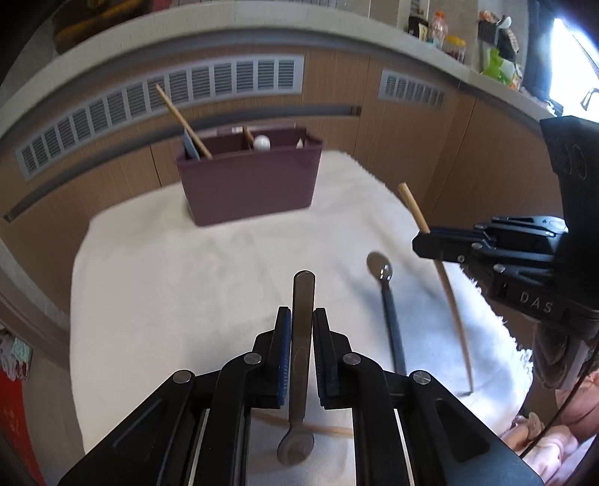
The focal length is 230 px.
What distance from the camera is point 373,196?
1.174 ft

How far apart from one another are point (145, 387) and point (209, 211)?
221mm

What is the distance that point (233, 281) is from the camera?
0.24m

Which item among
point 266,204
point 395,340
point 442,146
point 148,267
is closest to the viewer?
point 395,340

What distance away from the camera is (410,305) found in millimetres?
238

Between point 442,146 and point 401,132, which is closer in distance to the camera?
point 401,132

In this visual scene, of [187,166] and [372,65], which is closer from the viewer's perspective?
[187,166]

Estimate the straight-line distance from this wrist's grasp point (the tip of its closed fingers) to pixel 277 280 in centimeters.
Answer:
12.2

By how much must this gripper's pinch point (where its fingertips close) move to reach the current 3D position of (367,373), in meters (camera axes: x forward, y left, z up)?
(-0.068, -0.021, -0.003)

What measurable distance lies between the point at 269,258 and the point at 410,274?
17.6 centimetres

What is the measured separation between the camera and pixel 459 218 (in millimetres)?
665

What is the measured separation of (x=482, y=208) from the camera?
56.8cm

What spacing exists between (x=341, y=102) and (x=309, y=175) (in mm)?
239

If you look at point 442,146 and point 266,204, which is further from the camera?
point 442,146

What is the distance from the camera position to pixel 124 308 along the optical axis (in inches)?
8.08

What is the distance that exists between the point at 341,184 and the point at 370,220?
92mm

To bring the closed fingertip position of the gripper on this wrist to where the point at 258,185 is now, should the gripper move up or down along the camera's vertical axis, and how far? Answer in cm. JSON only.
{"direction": "up", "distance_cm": 11.7}

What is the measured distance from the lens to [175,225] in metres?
0.29

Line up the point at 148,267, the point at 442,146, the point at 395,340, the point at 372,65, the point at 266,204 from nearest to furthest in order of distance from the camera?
the point at 395,340
the point at 148,267
the point at 266,204
the point at 372,65
the point at 442,146

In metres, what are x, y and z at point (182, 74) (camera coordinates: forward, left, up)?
(0.239, 0.181, 0.272)

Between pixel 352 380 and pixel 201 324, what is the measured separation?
188 mm

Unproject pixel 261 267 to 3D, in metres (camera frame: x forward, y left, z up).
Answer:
(0.260, 0.044, -0.018)

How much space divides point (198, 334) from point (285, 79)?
15.97 inches

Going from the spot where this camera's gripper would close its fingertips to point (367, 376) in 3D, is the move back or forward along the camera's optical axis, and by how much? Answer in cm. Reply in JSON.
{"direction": "back", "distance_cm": 6.9}

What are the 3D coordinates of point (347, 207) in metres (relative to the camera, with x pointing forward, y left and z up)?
(0.338, -0.070, 0.067)

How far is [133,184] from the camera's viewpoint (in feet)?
1.06

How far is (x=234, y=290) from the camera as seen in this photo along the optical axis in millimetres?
238
